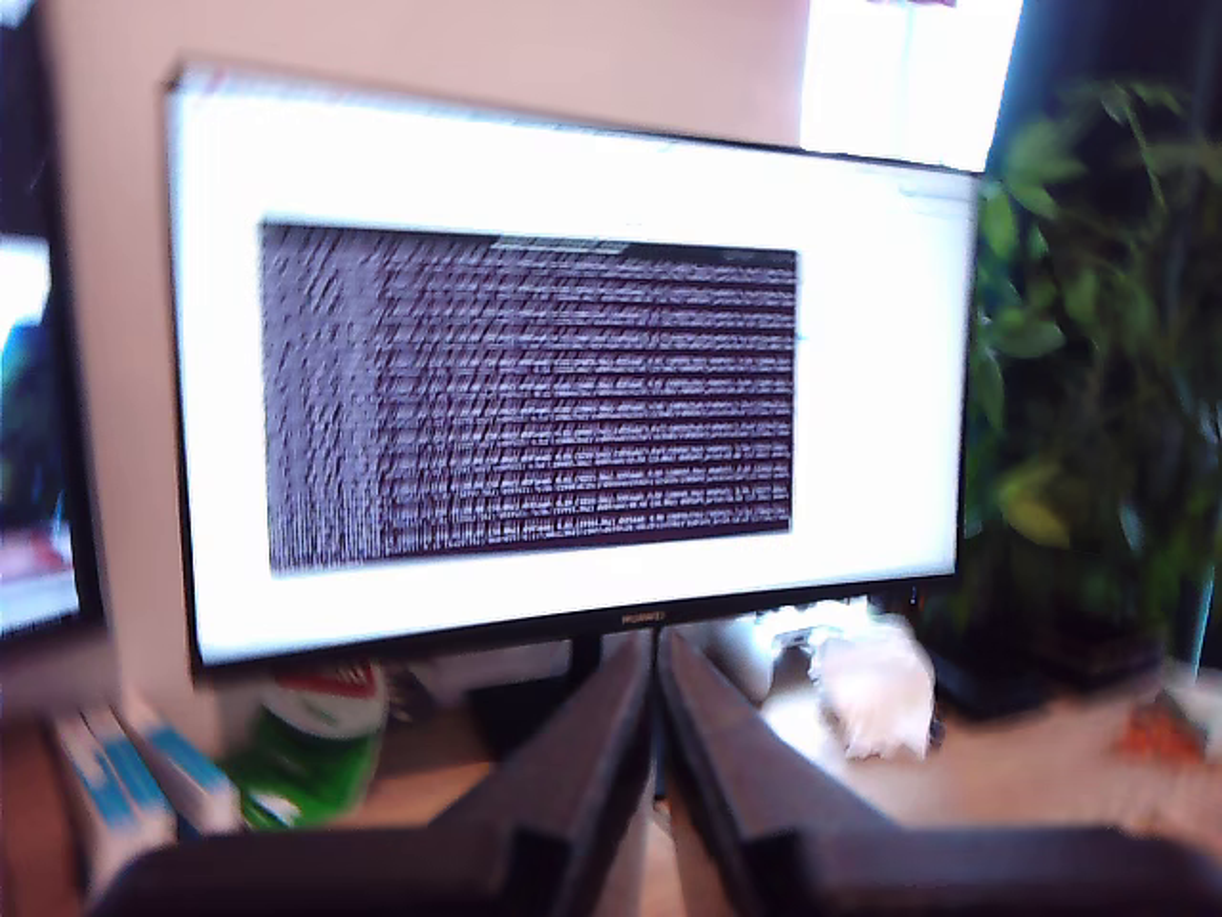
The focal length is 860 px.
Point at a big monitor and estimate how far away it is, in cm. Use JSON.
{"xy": [575, 365], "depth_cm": 54.5}
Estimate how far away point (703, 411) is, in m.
0.58
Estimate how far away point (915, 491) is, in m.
0.67
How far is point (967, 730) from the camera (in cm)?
67.8
